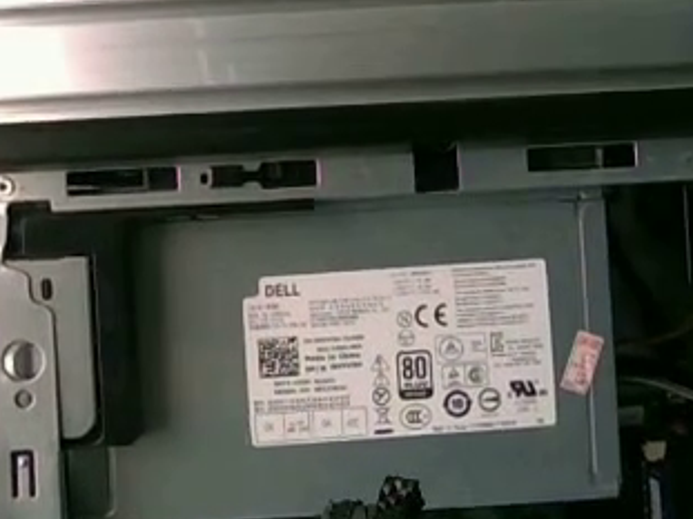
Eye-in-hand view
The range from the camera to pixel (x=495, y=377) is 226 mm.
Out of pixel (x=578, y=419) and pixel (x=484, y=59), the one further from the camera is pixel (x=484, y=59).
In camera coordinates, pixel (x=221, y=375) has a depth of 222 mm.
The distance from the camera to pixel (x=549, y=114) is 212 mm.
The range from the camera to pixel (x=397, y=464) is 226 mm.
